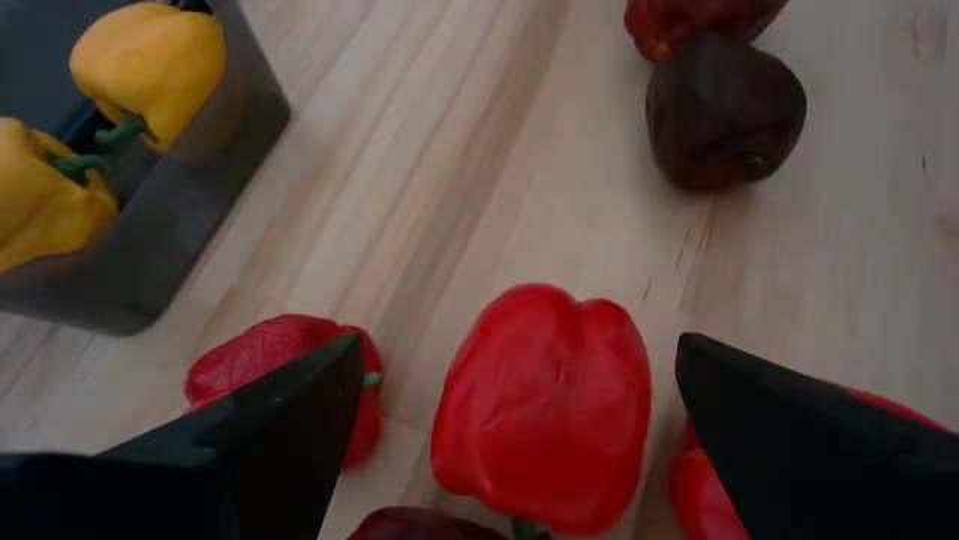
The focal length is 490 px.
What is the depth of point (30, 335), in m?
0.283
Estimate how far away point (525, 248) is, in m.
0.262
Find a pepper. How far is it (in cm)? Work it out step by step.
Pixel: (547, 393)
Opposite edges: (445, 381), (647, 432)
Size in the image = √((647 − 445)² + (432 − 381)²) = 208 px
Actual size ≈ 7.0 cm
Distance = focal length × actual size ÷ size in the image = 490 × 7.0 ÷ 208 = 16.5 cm
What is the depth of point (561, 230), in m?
0.264
